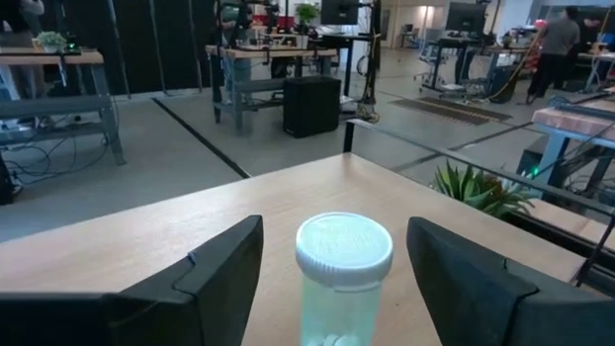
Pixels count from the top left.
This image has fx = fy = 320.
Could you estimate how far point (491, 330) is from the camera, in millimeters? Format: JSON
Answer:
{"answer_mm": 66}
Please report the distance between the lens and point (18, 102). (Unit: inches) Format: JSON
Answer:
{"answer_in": 81.8}
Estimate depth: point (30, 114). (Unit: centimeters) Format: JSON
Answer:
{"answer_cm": 210.7}
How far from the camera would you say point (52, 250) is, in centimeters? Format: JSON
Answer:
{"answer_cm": 16.8}
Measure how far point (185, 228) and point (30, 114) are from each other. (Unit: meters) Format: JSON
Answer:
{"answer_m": 2.626}
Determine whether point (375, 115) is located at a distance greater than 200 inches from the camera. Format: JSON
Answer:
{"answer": false}
